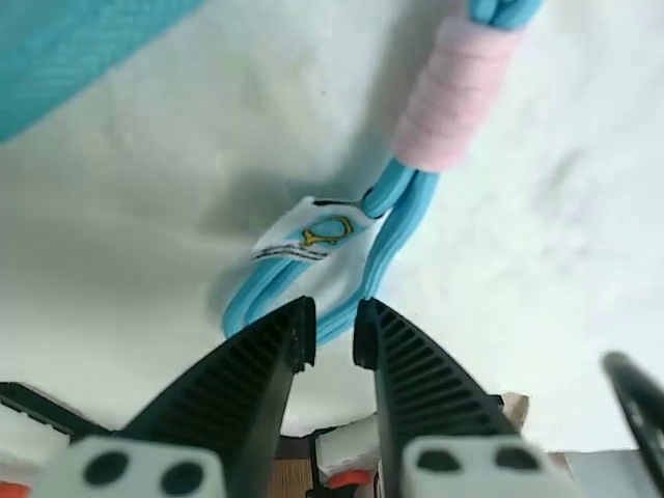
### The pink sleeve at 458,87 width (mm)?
My estimate is 17 millimetres.

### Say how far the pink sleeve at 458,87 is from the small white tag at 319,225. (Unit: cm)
Close to 5.0 centimetres.

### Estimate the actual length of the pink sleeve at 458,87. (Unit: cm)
close to 3.3 centimetres

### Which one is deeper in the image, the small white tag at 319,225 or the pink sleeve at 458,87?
Looks like the small white tag.

